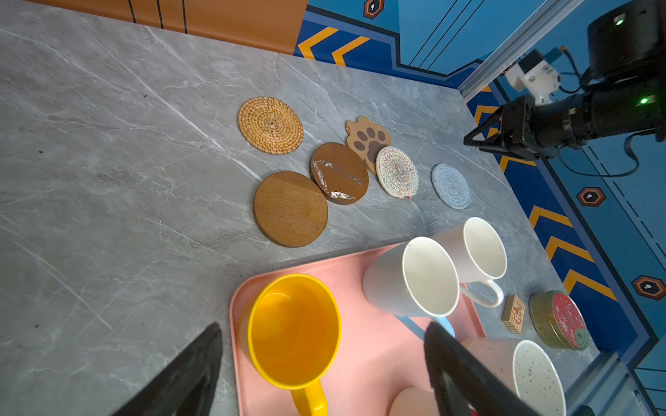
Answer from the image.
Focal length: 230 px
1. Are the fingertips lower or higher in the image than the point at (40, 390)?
higher
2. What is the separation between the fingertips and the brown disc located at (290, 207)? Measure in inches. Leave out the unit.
9.8
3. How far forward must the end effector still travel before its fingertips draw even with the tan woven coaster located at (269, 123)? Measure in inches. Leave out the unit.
13.4
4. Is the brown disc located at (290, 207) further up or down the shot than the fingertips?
up
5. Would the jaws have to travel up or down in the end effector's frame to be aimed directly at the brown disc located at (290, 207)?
down
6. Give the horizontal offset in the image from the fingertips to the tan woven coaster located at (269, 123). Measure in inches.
3.4 to the left
